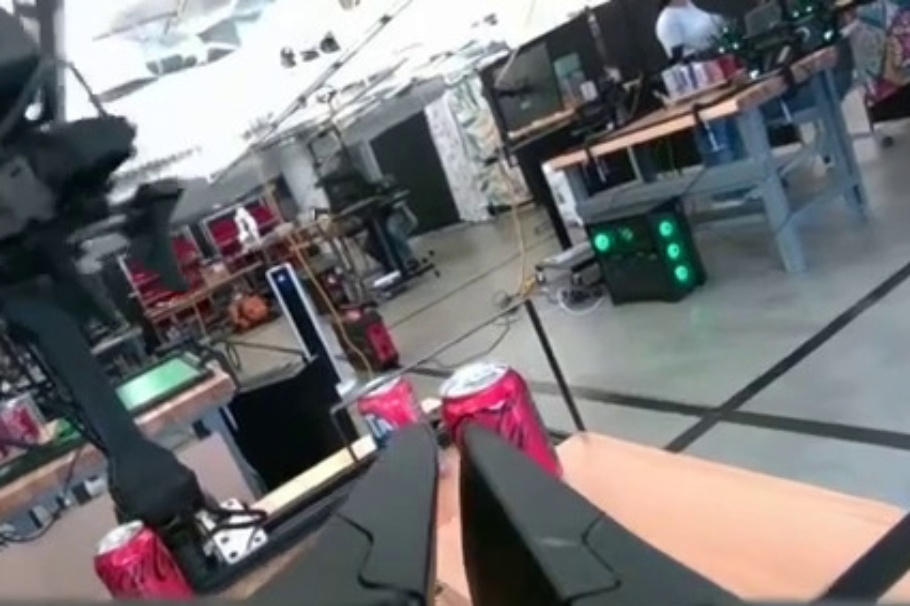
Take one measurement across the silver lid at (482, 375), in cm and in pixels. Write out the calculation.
Actual span ≈ 5.6 cm
Endpoints: (439, 390), (508, 367)
Apparent span = √((508 - 439)² + (390 - 367)²) = 73 px
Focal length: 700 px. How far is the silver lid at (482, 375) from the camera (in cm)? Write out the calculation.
Depth = focal length × actual span / apparent span = 700 × 5.6 / 73 = 53.7 cm
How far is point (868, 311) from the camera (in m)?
2.702
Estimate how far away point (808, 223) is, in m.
3.972
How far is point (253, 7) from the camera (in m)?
4.988
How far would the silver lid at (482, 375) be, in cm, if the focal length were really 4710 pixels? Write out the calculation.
Depth = focal length × actual span / apparent span = 4710 × 5.6 / 73 = 361.3 cm
